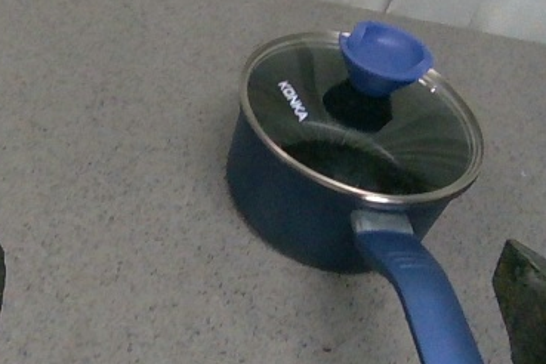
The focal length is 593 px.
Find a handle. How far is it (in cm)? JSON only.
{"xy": [444, 354], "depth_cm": 25.6}
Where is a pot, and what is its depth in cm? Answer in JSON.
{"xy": [348, 178], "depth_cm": 34.6}
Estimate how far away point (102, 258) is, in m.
0.383
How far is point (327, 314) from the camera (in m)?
0.379
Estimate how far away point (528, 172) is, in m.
0.517
